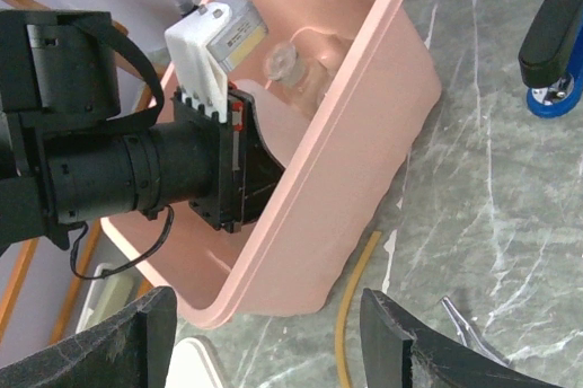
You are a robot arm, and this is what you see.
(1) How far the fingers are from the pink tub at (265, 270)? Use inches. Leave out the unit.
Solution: 8.2
